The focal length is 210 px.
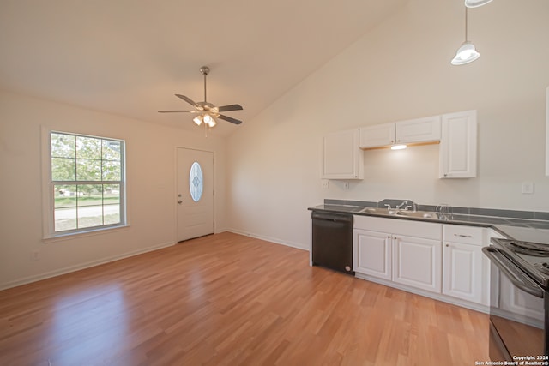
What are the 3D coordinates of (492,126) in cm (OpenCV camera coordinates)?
(262, -68, 246)

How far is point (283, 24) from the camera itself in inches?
107

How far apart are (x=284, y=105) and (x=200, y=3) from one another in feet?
7.68

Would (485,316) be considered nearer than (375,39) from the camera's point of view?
Yes

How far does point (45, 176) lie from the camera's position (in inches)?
115

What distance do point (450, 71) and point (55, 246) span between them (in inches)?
237

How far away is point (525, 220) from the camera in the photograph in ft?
7.54

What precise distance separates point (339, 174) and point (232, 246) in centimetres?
258

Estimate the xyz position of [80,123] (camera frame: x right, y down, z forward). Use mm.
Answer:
(-3049, -929, 3219)

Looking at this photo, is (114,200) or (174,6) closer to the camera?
(174,6)

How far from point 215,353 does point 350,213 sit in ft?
7.20

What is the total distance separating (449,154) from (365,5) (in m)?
2.25

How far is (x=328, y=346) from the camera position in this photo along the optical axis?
1.70m

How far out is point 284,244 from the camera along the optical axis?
14.3ft

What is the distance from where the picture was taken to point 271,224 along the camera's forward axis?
460 centimetres

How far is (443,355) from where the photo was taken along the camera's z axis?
1604 mm

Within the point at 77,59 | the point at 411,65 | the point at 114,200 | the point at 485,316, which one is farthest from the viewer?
the point at 114,200

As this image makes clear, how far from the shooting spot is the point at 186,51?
2688 millimetres

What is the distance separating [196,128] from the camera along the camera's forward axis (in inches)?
184

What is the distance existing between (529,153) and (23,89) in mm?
6223

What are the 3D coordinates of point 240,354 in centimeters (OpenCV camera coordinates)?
(-27, 136, 162)

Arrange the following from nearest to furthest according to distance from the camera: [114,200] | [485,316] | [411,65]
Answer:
1. [485,316]
2. [411,65]
3. [114,200]

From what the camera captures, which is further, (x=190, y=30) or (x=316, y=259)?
(x=316, y=259)
